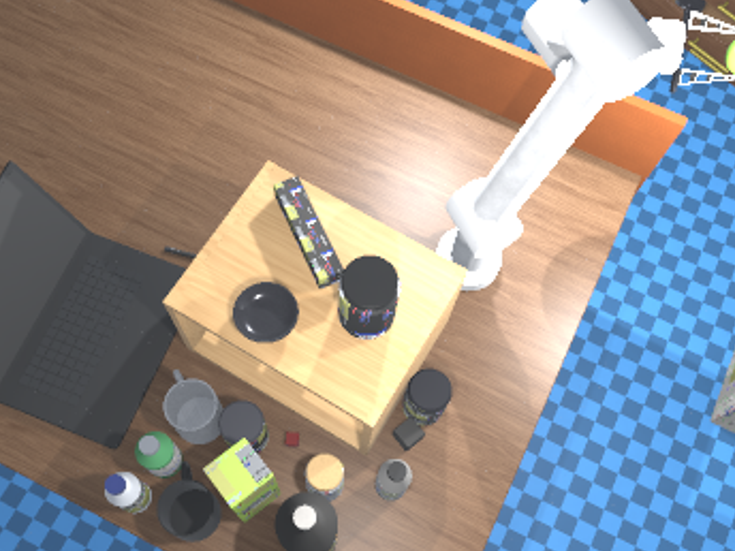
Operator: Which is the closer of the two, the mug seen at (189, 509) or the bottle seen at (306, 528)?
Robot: The nearer one is the bottle.
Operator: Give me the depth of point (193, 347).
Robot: It's 5 ft away.
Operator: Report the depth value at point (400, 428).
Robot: I'd estimate 4 ft.
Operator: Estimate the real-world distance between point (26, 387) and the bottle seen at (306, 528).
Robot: Estimated: 2 ft.
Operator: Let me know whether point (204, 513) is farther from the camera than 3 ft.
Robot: yes
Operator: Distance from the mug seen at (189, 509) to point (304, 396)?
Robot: Around 1 ft.
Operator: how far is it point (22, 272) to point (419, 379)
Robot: Approximately 2 ft.
